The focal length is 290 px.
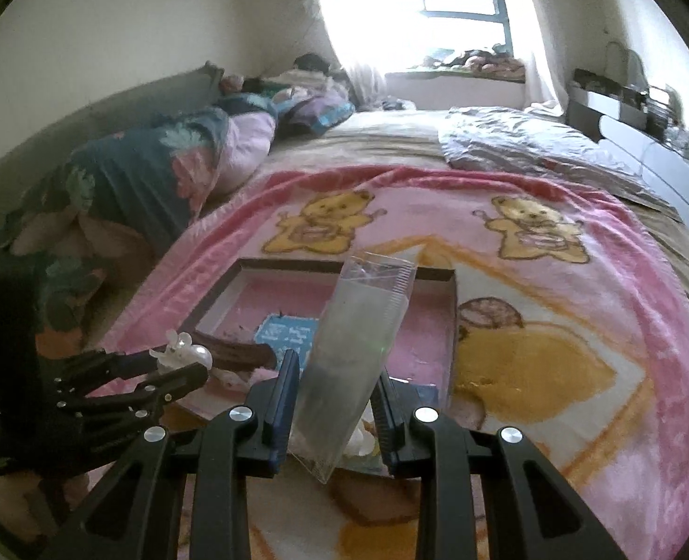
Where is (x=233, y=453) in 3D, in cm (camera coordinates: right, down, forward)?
(-2.8, 4.4, 6.0)

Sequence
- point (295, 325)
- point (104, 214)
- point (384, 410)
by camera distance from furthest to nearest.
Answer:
point (104, 214), point (295, 325), point (384, 410)

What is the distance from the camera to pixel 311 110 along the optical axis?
3.716 feet

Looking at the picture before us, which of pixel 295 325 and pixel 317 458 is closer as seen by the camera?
pixel 317 458

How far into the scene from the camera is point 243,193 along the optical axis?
2.082 ft

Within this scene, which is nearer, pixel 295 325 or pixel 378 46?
pixel 295 325

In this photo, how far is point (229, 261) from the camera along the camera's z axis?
1.547ft

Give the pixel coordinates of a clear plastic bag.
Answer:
[359, 356]

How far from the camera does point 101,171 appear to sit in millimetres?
357

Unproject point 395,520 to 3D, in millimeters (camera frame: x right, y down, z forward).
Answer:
(41, 180, 158)

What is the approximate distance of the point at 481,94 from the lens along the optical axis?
6.449 ft

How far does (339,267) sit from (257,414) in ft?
0.940

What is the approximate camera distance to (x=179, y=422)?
0.245 m

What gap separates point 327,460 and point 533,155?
0.860 meters

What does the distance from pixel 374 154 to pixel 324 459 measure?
2.771ft

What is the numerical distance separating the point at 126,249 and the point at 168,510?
63.4 centimetres

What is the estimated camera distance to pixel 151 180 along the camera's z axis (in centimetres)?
43.8

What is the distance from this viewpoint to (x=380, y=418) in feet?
0.293
